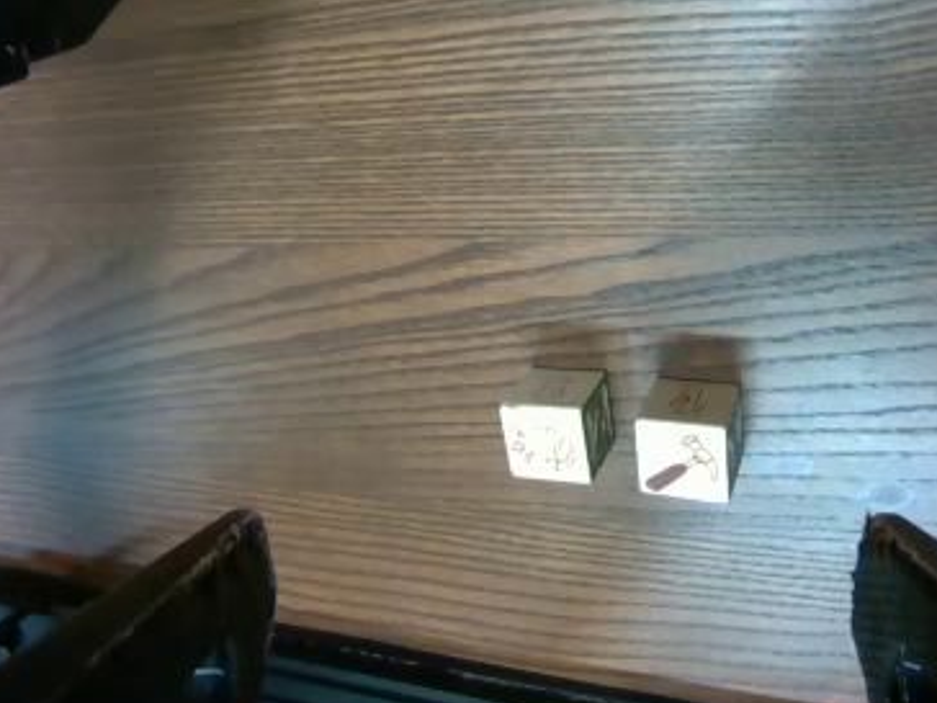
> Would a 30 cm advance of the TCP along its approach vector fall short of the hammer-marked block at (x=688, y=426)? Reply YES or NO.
NO.
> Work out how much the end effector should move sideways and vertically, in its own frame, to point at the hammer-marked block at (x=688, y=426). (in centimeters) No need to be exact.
4 cm right, then 9 cm down.
